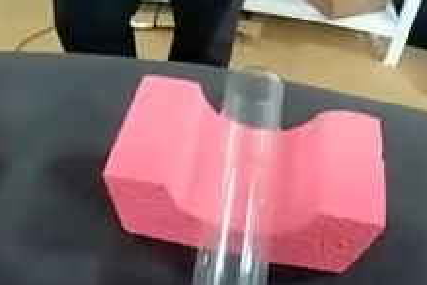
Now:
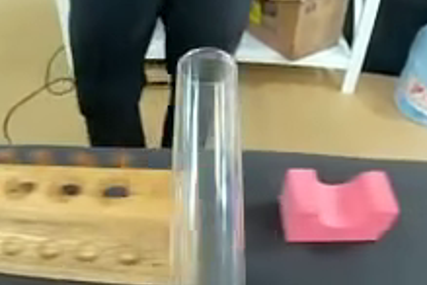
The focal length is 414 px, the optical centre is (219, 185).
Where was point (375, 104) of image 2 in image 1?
[419, 81]
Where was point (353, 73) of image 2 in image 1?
[398, 43]
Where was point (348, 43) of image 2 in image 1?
[395, 10]
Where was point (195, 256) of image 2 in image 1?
moved
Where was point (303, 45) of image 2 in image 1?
[344, 3]
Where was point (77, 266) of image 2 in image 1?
out of view
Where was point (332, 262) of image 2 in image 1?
out of view
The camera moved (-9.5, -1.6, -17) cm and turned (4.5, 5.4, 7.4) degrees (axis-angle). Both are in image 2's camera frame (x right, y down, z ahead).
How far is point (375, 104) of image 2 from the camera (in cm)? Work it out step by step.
In image 1: (419, 81)
Lens distortion: too large to triangulate
Depth by eye ~ 161.0 cm
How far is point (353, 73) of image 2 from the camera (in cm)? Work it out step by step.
In image 1: (398, 43)
Lens distortion: too large to triangulate
Depth by eye ~ 158.3 cm
